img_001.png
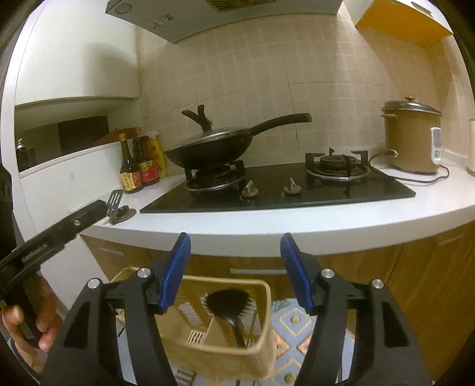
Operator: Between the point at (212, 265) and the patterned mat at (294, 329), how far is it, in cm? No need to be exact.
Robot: Around 21 centimeters.
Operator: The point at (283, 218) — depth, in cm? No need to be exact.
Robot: Around 32 centimeters.
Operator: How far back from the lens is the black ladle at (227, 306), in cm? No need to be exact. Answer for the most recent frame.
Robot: Around 16 centimeters.
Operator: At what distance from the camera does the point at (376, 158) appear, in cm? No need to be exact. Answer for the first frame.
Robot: Around 61 centimeters.
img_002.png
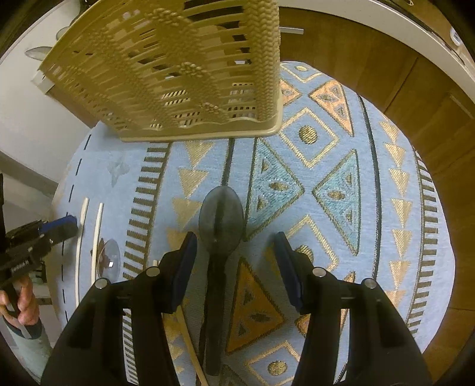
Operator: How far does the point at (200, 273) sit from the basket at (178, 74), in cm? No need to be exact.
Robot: Around 14 centimeters.
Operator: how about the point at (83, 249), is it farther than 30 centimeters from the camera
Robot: No.
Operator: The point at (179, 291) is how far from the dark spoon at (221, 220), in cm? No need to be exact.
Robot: Around 7 centimeters.
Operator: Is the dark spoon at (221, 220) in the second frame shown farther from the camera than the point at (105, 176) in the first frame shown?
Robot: No.
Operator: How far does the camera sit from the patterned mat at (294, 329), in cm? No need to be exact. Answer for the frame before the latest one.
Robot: Around 20 centimeters.
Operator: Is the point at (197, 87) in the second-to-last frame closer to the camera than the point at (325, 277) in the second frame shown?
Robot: No.
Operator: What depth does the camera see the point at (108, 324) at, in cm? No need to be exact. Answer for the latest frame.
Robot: Around 5 centimeters.
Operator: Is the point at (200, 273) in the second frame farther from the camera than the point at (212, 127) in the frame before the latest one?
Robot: No.
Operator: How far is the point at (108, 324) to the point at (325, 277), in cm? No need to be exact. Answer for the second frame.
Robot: Around 10 centimeters.
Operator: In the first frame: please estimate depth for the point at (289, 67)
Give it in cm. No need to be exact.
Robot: Around 66 centimeters.
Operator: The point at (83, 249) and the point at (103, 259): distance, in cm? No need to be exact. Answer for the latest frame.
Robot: Around 5 centimeters.
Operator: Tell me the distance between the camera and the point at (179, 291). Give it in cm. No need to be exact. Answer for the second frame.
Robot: Around 8 centimeters.
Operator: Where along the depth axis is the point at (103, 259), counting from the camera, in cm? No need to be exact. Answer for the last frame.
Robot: Around 15 centimeters.
